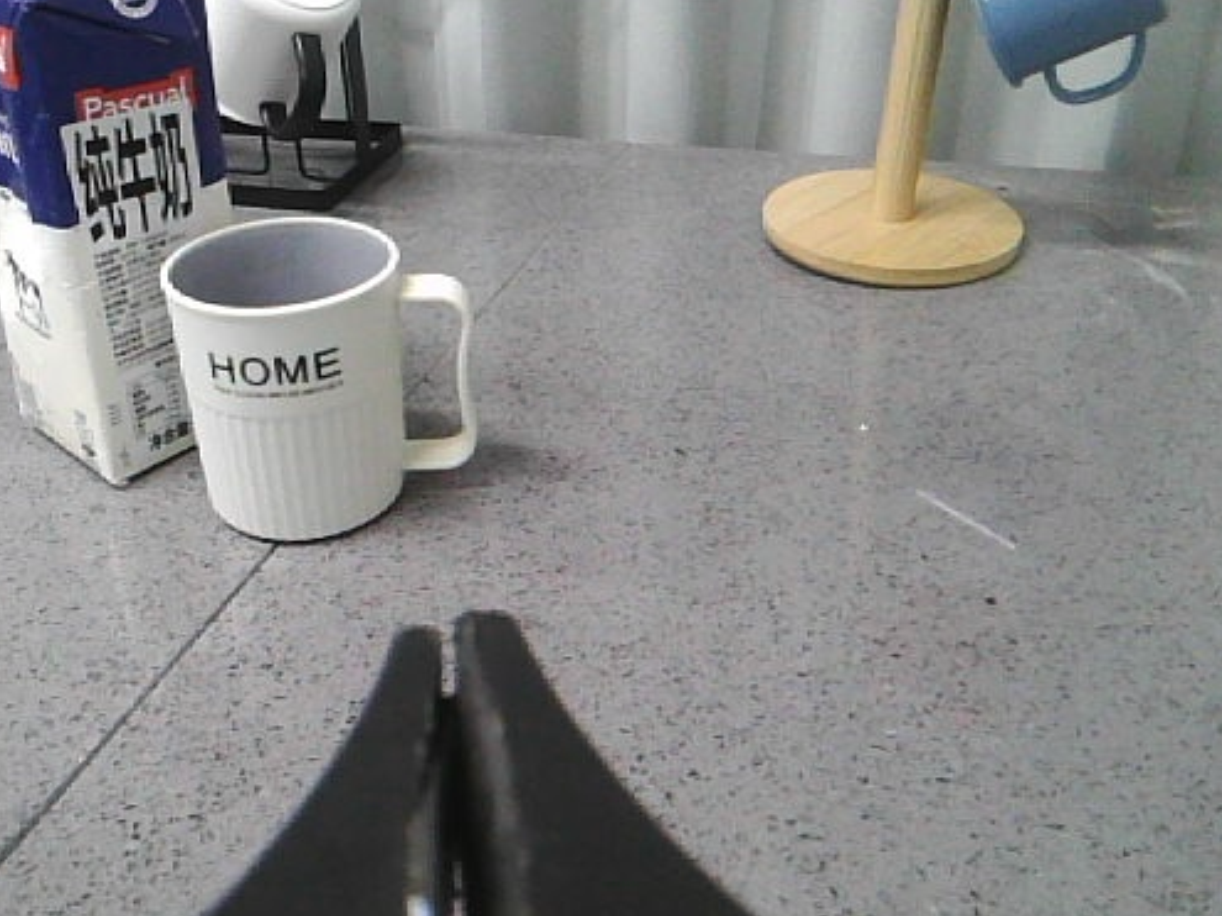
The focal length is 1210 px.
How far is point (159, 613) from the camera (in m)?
0.413
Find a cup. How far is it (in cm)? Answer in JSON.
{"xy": [319, 364], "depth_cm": 40.3}
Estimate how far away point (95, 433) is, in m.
0.466
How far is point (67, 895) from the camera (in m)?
0.316
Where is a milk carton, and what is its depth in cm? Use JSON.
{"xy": [72, 11], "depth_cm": 39.2}
